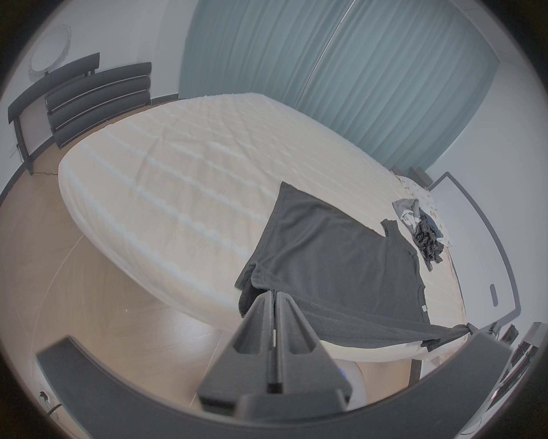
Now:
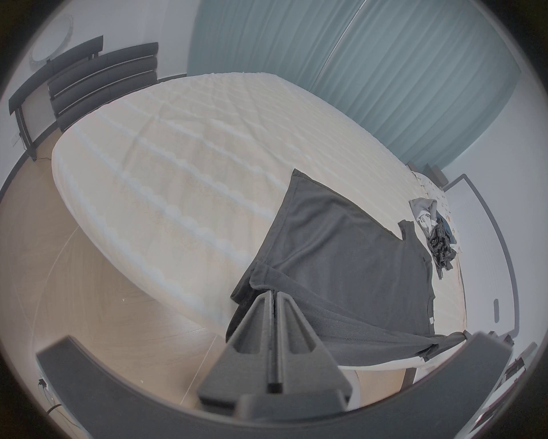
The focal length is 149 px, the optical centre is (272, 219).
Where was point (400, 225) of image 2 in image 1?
[382, 224]
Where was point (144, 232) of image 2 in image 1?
[161, 235]
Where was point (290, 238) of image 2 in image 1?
[282, 237]
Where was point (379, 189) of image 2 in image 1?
[360, 194]
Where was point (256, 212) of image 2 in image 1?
[252, 217]
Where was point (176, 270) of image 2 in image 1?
[190, 264]
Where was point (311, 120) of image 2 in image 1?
[296, 137]
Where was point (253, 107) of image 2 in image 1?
[244, 128]
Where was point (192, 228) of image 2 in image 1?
[201, 230]
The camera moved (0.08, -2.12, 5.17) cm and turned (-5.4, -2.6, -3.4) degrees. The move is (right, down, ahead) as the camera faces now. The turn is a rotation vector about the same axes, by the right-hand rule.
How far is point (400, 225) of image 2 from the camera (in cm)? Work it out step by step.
Same point in image 1: (382, 224)
Lens distortion: too large to triangulate
Depth ~ 40.2 cm
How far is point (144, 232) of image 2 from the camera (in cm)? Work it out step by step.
Same point in image 1: (161, 235)
Lens distortion: too large to triangulate
Depth ~ 15.3 cm
